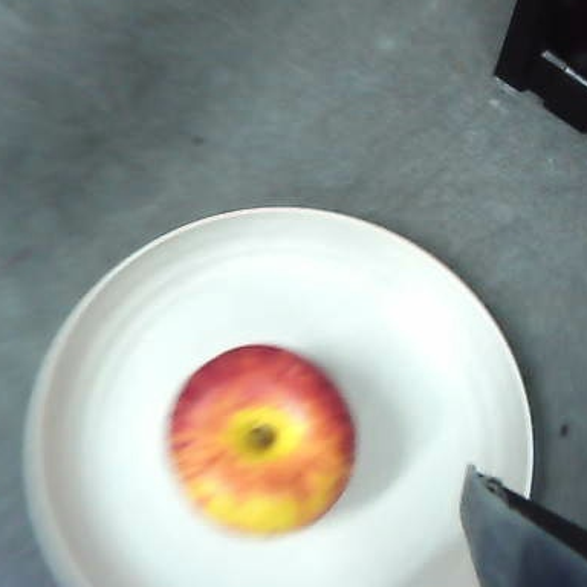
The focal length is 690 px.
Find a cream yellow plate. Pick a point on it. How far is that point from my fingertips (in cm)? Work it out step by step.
Where the fingertips would meet: pixel (239, 485), depth ≈ 13.4 cm
Cream yellow plate: pixel (411, 340), depth ≈ 29.2 cm
Forward = object depth - fingertip depth = 29.2 - 13.4 = 15.8 cm
Right of the fingertips ≈ 7.3 cm
Down from the fingertips ≈ -3.1 cm
Total distance = sqrt(forward^2 + right^2 + down^2) = sqrt(15.8^2 + 7.3^2 + (-3.1)^2) = 17.7 cm
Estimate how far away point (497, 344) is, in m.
0.27
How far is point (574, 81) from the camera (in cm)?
29.5
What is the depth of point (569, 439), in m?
0.28
